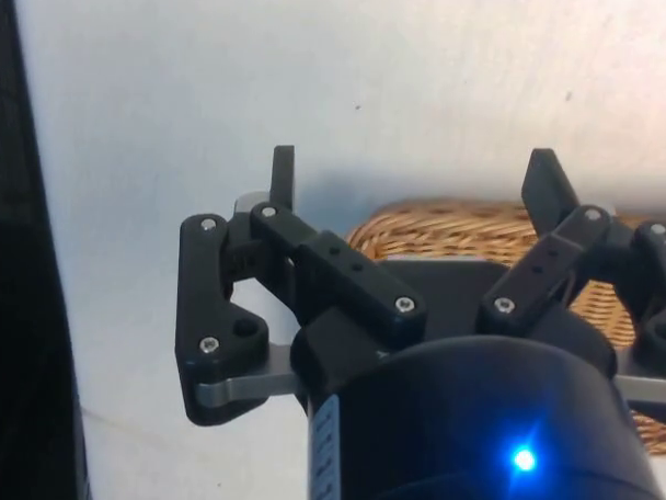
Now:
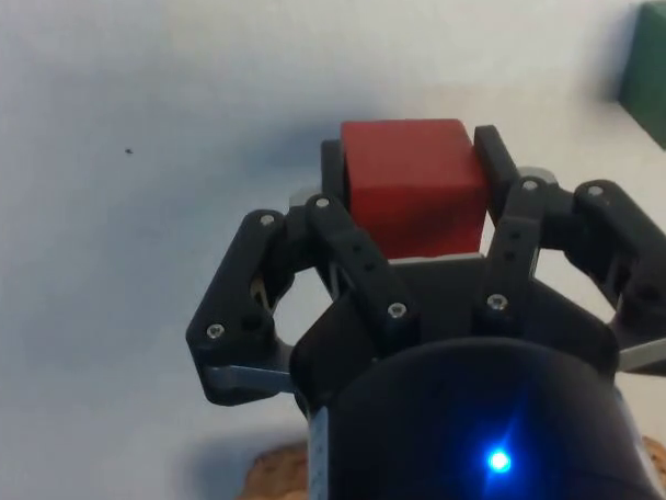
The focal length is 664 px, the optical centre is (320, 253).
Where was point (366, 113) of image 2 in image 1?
out of view
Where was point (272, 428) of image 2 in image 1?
[409, 169]
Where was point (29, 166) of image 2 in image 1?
out of view
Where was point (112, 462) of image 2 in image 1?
[219, 173]
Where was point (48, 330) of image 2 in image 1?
out of view
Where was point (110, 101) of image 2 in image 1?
out of view
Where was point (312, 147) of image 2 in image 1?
out of view
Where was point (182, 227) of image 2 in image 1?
out of view
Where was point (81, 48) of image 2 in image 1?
out of view
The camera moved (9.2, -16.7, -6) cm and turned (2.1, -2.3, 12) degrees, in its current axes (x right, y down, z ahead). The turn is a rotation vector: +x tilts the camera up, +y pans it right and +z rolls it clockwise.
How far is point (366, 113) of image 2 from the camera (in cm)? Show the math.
In image 1: out of view, so can't triangulate
Estimated depth ≈ 31.6 cm
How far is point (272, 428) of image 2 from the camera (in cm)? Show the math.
In image 1: (409, 169)
Lens distortion: small
With the camera's turn undone = (409, 169) rotated by (-2.1, 2.3, -12) degrees = (419, 174)
Shift in y = 174 − 428 = -254 px
Pixels from centre = 174 − 253 = -79 px
Depth = (focal length × move down − pixels from centre × move ahead) ÷ shift = (664 × (-16.7) − (-79) × (-6)) ÷ (-254) = (-11088.8 − 474) ÷ (-254) = -11562.8 ÷ (-254) = 45.5 cm
